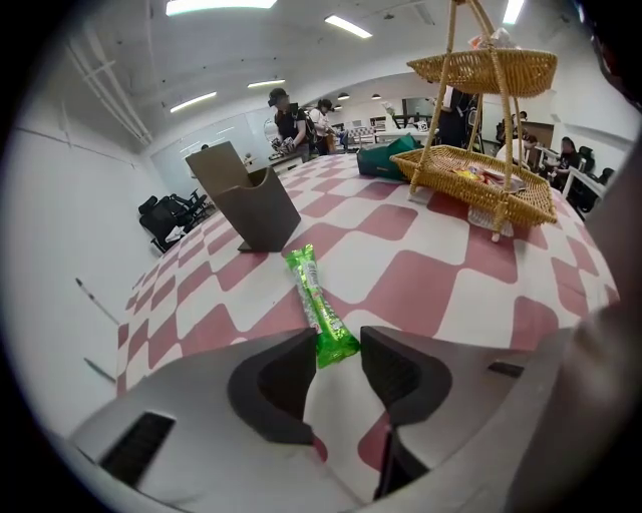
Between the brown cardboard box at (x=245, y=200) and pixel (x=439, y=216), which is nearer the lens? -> The brown cardboard box at (x=245, y=200), I think.
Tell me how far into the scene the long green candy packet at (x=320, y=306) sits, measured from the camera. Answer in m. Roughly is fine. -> Approximately 0.11 meters.
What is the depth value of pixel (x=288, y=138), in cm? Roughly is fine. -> Looks like 130 centimeters.
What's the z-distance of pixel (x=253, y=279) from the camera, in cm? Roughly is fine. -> Somewhere near 18 centimeters.
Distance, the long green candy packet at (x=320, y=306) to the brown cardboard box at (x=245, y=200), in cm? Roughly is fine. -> The distance is about 15 centimeters.
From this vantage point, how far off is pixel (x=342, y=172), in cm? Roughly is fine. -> It's 41 centimeters away.
